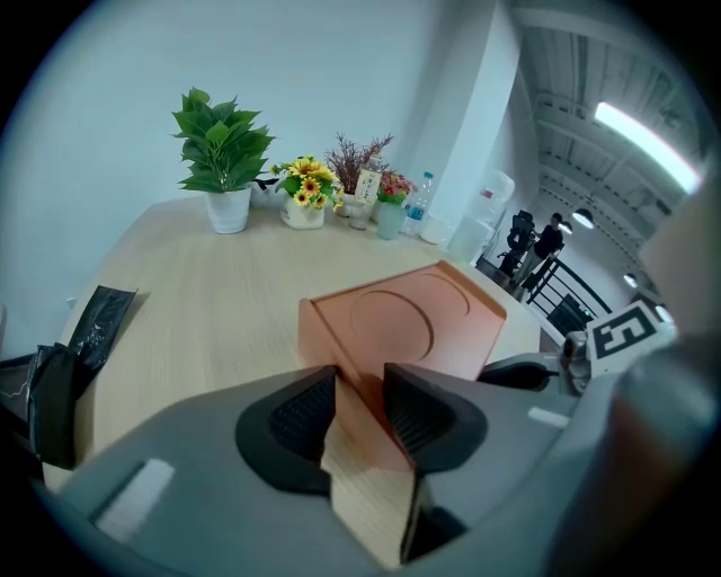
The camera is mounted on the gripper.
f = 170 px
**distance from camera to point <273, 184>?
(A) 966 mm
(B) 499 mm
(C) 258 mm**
B

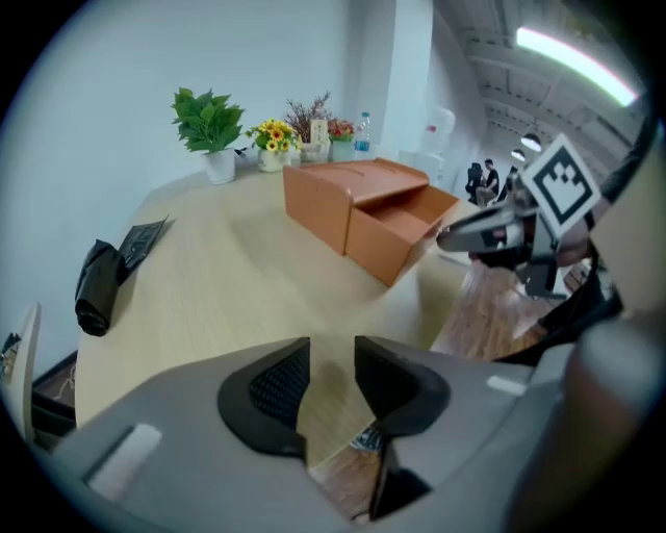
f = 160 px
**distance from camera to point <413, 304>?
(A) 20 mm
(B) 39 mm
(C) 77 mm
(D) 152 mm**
D

